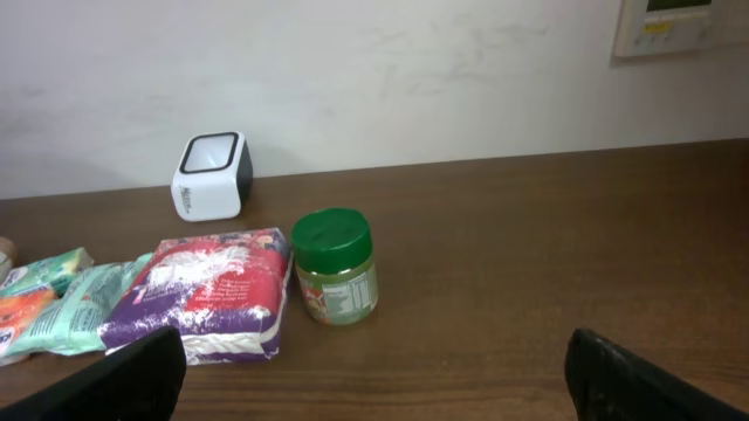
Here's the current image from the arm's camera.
Q: Can you tell me the distance from the gripper's fingers to the green cap?
(1) 210 mm
(2) 126 mm
A: 1
